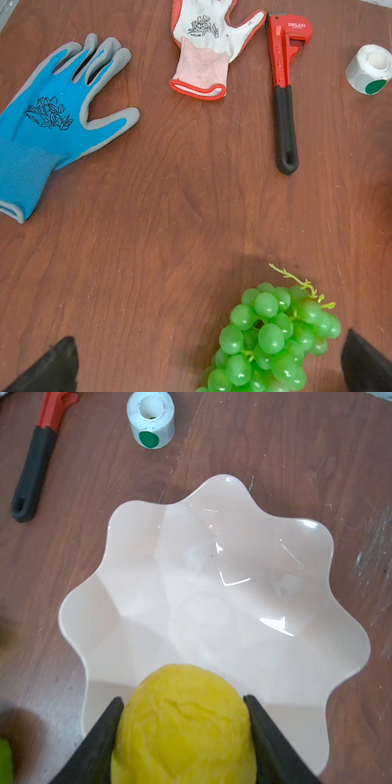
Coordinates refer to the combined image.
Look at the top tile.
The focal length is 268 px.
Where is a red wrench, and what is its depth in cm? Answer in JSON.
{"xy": [284, 83], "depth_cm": 33.6}
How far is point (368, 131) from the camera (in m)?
0.340
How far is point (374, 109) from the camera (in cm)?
35.3
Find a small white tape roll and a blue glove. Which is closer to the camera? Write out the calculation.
Small white tape roll: at (370, 68), depth ≈ 33.8 cm
Blue glove: at (52, 123), depth ≈ 28.6 cm
Compare the depths: 28.6 < 33.8
Answer: blue glove
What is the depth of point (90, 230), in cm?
26.6
